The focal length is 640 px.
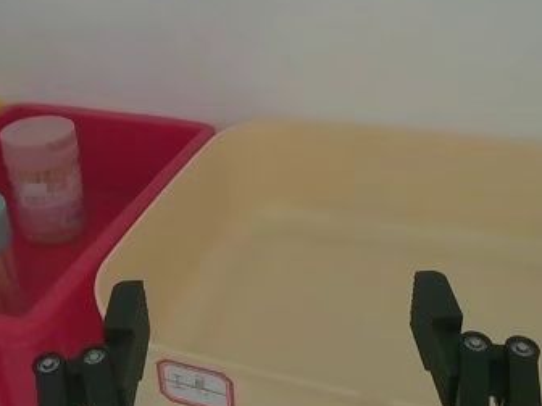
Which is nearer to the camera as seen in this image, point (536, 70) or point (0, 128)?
point (536, 70)

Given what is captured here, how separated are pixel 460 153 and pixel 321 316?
15.0 centimetres

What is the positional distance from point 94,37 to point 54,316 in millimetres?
267

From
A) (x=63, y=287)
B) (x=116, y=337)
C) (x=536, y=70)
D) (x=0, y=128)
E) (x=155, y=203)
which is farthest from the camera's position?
(x=0, y=128)

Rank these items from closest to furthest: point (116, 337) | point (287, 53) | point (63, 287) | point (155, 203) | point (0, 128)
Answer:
1. point (116, 337)
2. point (63, 287)
3. point (155, 203)
4. point (287, 53)
5. point (0, 128)

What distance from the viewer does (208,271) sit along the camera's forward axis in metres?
0.419

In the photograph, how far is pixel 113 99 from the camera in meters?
0.498

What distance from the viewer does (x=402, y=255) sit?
1.472 ft

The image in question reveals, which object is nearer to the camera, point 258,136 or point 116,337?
point 116,337

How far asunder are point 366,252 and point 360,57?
0.446 feet

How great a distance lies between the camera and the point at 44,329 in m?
0.278

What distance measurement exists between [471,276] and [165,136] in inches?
9.43

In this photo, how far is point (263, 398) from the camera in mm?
230

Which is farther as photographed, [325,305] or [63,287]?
[325,305]

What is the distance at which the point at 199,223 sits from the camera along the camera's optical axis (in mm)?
410

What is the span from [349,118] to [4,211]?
24.2 cm

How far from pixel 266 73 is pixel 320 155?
7.2cm

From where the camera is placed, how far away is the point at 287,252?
1.468 ft

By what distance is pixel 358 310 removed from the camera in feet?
1.314

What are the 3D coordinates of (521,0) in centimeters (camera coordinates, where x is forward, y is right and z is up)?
(38.6, 15.5, 12.5)

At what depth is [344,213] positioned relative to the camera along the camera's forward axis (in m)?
0.478

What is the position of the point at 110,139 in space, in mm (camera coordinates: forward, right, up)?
(489, -125, 50)

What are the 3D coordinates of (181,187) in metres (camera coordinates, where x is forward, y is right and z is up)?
(0.383, -0.054, 0.010)
